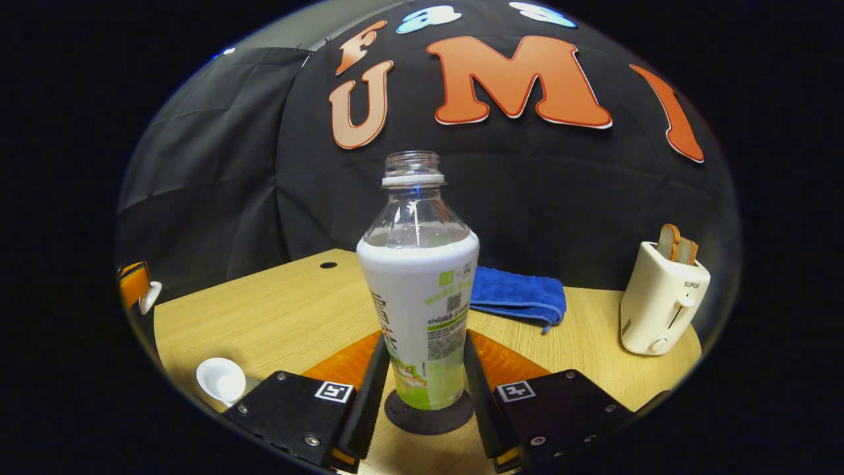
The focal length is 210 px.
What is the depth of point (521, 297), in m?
0.318
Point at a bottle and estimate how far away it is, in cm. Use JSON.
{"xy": [421, 297], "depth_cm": 8.1}
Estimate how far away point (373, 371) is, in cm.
8.8
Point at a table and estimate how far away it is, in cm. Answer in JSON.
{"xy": [277, 310], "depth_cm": 33.4}
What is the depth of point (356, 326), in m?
0.310
